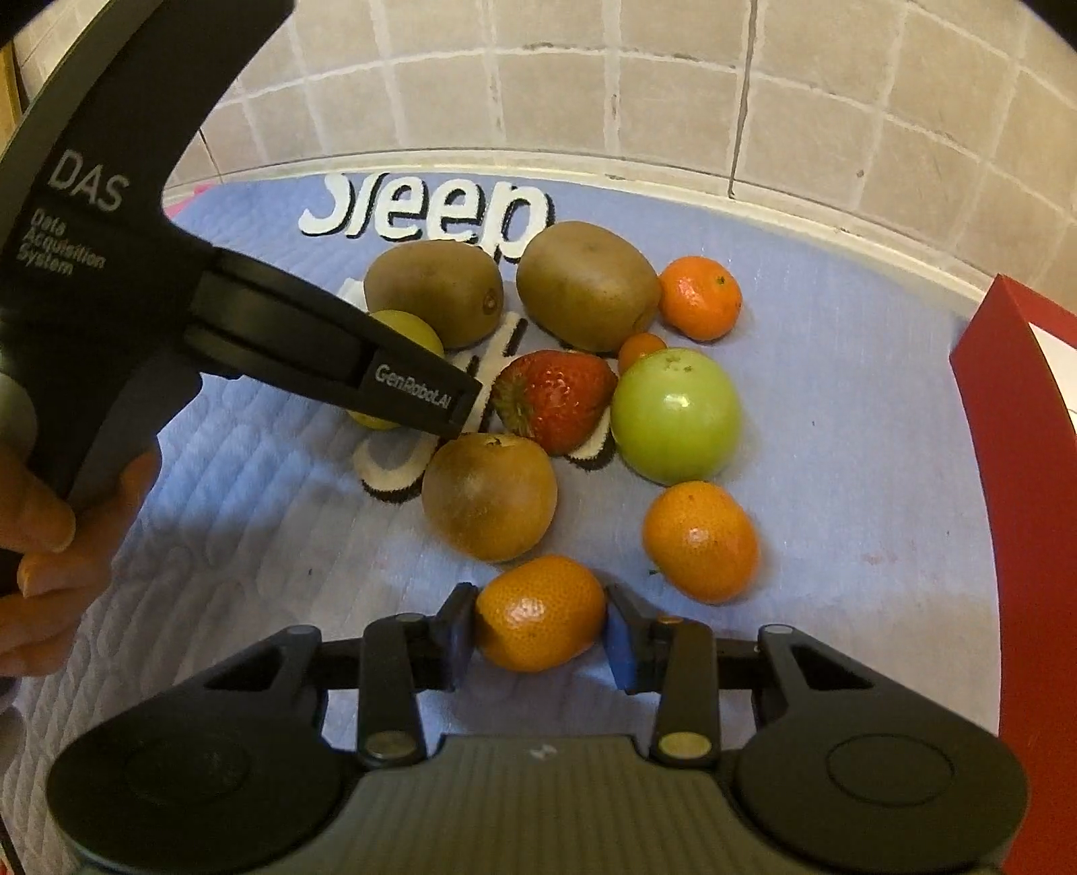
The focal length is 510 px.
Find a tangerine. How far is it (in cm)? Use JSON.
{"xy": [539, 610], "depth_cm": 11.8}
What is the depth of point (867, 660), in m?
0.139
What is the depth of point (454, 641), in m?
0.099
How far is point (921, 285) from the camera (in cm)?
23.0
